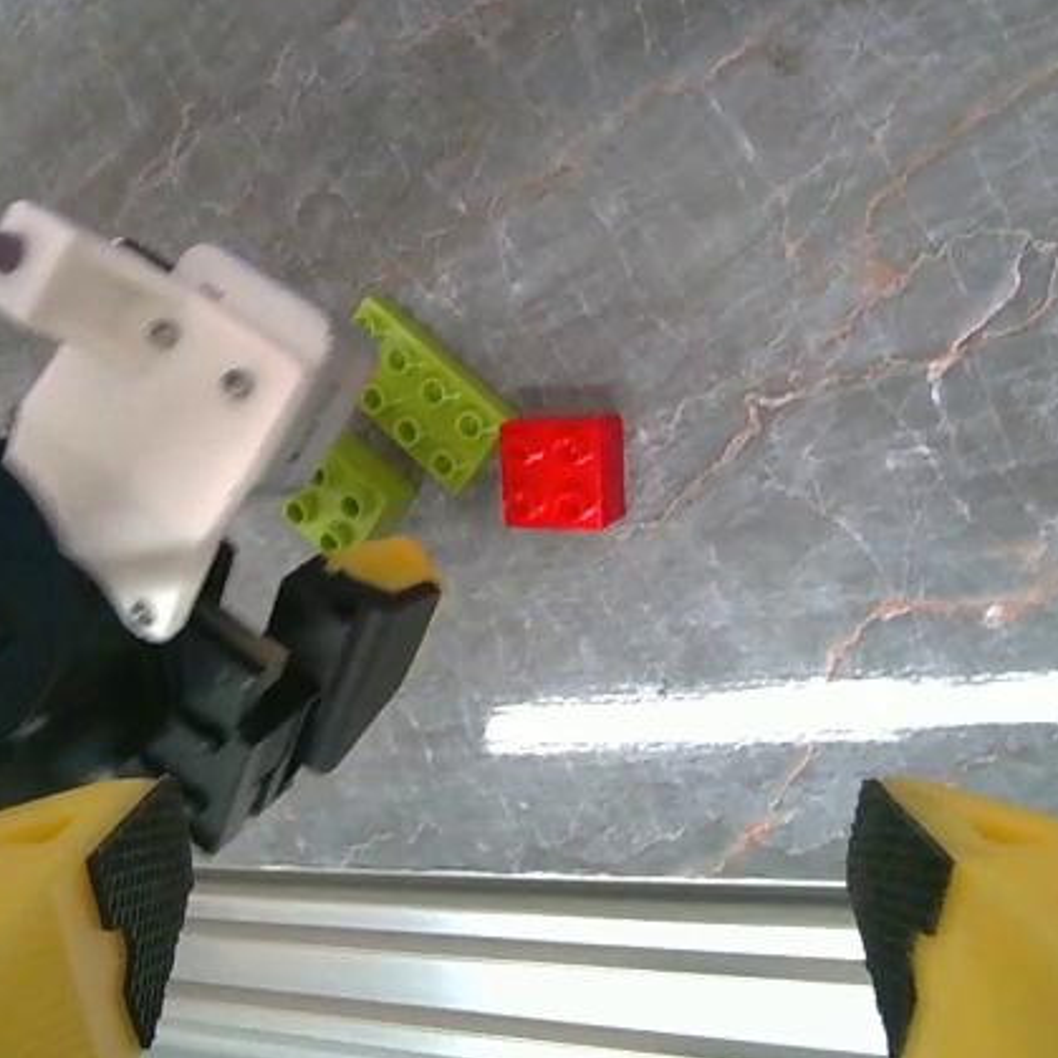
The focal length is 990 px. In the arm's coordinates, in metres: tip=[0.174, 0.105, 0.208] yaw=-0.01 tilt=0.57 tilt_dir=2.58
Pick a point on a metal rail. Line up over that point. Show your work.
Metal rail: at (503, 963)
Going straight down, the gripper lands at: (870, 478)
Gap right in the image ≈ -0.111 m
Gap up in the image ≈ -0.183 m
Image right, in the arm's axes = (cos(yaw), sin(yaw)) = (cos(-0.01), sin(-0.01)) = (1.000, -0.010)
Image up, in the arm's axes = (-sin(yaw), cos(yaw)) = (0.010, 1.000)
Move = gap right × image right + gap up × image up = -0.111 × (1.000, -0.010) + (-0.183) × (0.010, 1.000) = (-0.113, -0.182) m
Goal = tip + move = (0.174, 0.105) + (-0.113, -0.182) = (0.061, -0.077) m
Length of the move = √((-0.113)² + (-0.182)²) = 0.214 m
Lined up already (within 0.02 m)? 0.214 ≥ 0.02, so no
